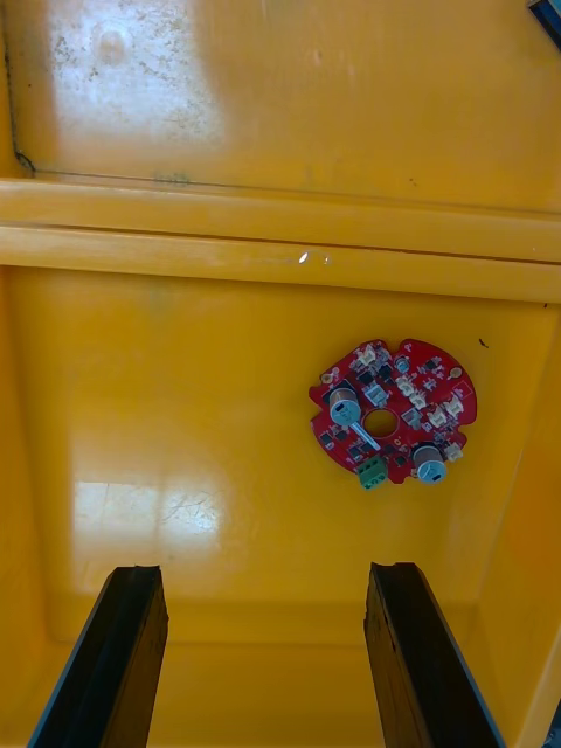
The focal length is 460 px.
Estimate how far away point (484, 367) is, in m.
0.26
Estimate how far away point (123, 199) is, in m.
0.17
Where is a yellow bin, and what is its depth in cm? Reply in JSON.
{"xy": [178, 237], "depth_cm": 17.1}
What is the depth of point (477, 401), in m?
0.27
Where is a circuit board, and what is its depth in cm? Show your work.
Pixel: (426, 393)
Edges: (316, 440), (469, 377)
Span in the image = sqrt((469 - 316)^2 + (440 - 377)^2) = 165 px
Physical span ≈ 9.1 cm
Distance = focal length * physical span / span in the image = 460 * 9.1 / 165 = 25.4 cm
